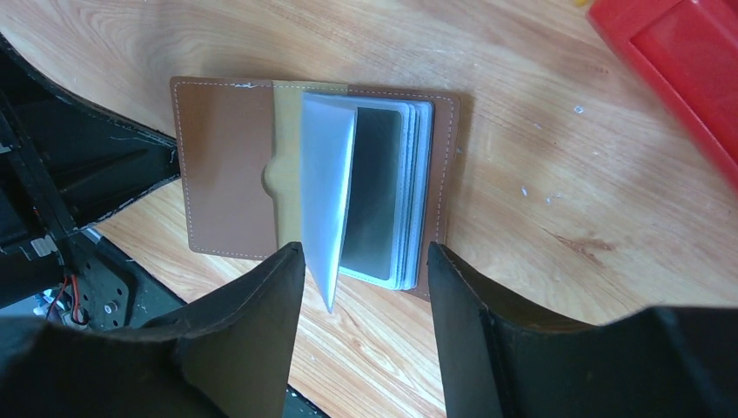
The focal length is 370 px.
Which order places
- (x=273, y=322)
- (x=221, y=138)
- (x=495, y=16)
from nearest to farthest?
(x=273, y=322) < (x=495, y=16) < (x=221, y=138)

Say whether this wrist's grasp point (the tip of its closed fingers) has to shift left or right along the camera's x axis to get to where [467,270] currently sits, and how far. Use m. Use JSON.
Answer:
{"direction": "right", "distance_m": 0.036}

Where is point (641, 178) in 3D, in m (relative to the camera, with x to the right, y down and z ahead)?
(0.112, -0.011, 0.149)

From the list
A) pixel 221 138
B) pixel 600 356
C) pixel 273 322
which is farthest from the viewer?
pixel 221 138

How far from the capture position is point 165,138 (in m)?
0.215

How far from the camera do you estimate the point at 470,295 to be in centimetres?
8.9

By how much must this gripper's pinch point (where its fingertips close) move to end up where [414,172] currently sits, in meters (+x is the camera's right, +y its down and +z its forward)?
(0.028, -0.033, 0.019)

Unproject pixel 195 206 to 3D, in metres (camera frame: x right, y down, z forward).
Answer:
(-0.103, 0.000, 0.225)

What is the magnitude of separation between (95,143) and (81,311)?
24.9 cm

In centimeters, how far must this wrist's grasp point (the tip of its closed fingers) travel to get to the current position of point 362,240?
3.3

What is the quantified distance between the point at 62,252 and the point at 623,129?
1.361ft

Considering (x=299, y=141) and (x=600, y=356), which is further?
(x=299, y=141)

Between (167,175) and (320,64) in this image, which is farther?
(167,175)

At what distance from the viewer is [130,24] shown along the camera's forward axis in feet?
0.779

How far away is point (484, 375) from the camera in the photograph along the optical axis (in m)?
0.075

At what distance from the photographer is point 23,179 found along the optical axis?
159 millimetres

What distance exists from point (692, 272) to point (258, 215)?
0.207 metres

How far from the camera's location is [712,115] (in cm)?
10.8

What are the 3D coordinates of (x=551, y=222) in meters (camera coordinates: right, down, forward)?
(0.084, 0.007, 0.169)

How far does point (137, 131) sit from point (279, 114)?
0.258ft

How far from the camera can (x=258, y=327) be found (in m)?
0.086

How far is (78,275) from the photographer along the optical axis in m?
0.336

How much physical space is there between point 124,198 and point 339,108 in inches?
5.36

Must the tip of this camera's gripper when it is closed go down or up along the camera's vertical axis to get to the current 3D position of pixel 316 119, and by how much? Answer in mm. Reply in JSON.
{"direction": "up", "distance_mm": 59}

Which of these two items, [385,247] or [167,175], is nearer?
[385,247]

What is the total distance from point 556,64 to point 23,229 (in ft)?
0.766

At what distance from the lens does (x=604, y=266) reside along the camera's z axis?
165 millimetres
